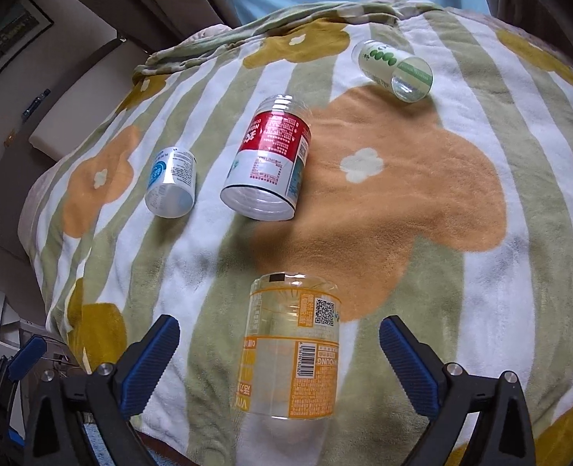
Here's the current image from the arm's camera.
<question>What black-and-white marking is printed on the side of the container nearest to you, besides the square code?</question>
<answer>A barcode</answer>
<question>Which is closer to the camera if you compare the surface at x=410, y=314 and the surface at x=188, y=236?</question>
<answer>Pretty sure it's the surface at x=410, y=314.</answer>
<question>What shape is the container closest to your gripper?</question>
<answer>It is shaped like a cylinder.</answer>
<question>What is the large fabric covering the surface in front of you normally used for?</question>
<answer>It is normally used to cover a bed or keep someone warm.</answer>
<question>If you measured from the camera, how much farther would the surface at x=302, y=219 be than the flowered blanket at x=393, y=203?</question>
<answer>The surface at x=302, y=219 sits 0.028 meters further back.</answer>
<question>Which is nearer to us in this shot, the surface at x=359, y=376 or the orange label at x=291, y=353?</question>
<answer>The orange label at x=291, y=353 is nearer.</answer>
